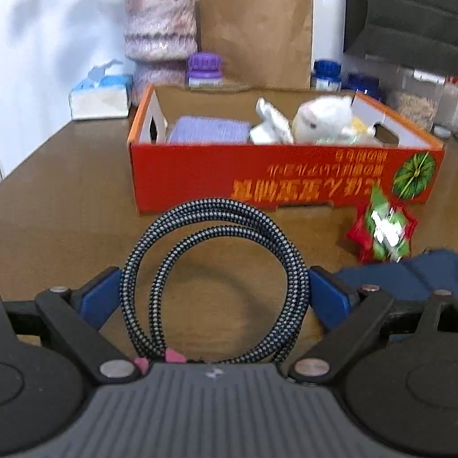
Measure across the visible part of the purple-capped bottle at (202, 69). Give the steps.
Physical size ~ 5.6 cm
Edges: (188, 70), (221, 68)
Size in the image = sqrt((221 - 188)**2 + (70 - 68)**2) = 33 px
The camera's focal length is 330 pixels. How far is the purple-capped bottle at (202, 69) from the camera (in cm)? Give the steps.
Depth = focal length * physical size / size in the image = 330 * 5.6 / 33 = 56.0 cm
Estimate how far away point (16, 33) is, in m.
0.613
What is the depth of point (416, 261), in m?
0.212
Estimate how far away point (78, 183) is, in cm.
35.1
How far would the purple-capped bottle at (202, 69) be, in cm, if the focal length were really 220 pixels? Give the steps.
Depth = focal length * physical size / size in the image = 220 * 5.6 / 33 = 37.3 cm
